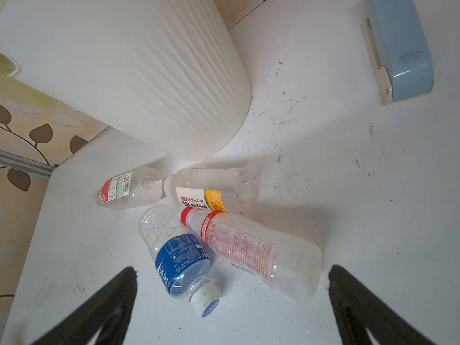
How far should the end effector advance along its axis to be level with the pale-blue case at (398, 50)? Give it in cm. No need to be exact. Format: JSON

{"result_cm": 17}

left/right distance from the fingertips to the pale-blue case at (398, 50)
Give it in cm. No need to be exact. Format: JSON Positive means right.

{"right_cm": 18}

